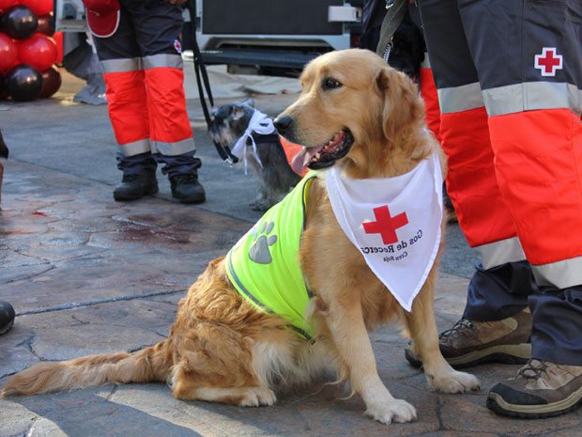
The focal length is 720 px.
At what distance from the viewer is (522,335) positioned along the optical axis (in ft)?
10.0

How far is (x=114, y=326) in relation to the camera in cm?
354

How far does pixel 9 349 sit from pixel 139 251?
1.75m

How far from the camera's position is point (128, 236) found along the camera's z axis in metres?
5.38

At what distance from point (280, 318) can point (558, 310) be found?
3.30 ft

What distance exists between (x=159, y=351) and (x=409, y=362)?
1071 mm

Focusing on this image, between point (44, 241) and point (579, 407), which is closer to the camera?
point (579, 407)

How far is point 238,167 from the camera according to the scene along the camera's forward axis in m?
7.89

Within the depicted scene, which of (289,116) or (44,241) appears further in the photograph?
(44,241)

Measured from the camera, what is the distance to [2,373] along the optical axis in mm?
3025

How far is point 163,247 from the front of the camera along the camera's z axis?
5.07 m

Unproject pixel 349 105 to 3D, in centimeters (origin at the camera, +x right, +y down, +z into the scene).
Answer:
(22, -42, 270)

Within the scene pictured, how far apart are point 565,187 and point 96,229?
3999 mm

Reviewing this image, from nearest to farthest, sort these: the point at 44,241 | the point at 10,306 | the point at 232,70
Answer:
the point at 10,306
the point at 44,241
the point at 232,70

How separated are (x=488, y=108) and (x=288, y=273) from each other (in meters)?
0.95

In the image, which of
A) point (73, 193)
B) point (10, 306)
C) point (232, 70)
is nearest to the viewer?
point (10, 306)

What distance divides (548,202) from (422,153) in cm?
51

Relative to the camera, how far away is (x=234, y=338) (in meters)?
2.70

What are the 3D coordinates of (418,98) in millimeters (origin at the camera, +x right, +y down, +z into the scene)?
(481, -454, 2709)

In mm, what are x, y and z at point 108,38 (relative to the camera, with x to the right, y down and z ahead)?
(-1595, -1574, 6262)

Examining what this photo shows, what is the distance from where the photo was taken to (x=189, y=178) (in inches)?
253

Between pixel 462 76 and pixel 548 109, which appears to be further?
pixel 462 76

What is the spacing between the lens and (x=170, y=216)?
5980mm
